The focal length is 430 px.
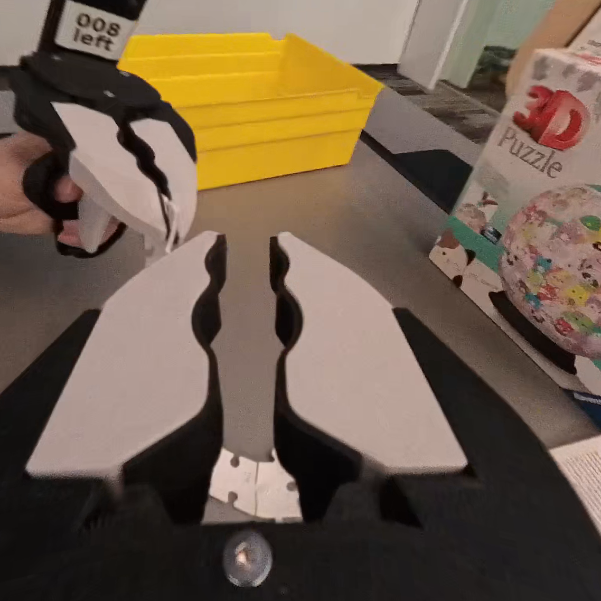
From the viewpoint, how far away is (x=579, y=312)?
321 millimetres

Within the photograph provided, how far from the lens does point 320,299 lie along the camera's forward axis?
100 millimetres

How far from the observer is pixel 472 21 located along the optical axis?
3.080 meters

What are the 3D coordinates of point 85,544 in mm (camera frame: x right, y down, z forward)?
(-26, 29, 52)

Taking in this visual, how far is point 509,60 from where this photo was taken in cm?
363.0

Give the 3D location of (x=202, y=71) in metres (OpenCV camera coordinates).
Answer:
(-0.134, -0.310, 0.534)

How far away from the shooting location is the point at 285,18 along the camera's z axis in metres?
2.706

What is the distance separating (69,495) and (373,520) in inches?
1.67

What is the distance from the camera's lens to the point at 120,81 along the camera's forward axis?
0.756 feet

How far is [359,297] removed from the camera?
0.101m

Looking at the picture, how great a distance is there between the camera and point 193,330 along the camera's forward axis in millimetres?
88

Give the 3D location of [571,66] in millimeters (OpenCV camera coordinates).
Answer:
(171, -152, 281)

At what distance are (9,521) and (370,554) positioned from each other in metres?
0.047

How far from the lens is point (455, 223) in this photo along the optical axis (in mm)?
393
